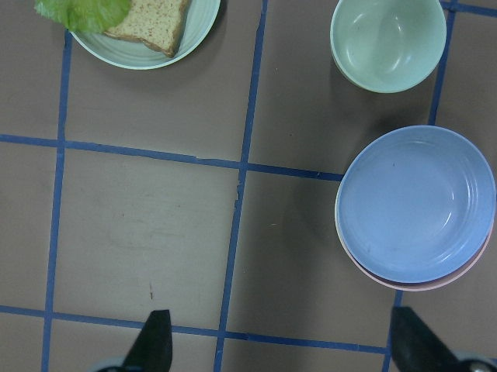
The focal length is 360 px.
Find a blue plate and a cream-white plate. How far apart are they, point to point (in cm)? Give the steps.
Blue plate: pixel (415, 207), depth ≈ 48.7 cm
Cream-white plate: pixel (126, 54), depth ≈ 45.7 cm
Difference in the image plane ≈ 42.3 cm
Depth difference = 48.7 - 45.7 = 3.0 cm
Straight-line distance = √(difference in the image plane² + depth difference²) = √(42.3² + 3.0²) = 42.4 cm
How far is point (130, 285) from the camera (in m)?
0.510
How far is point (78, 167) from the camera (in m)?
0.484
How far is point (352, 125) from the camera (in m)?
0.482
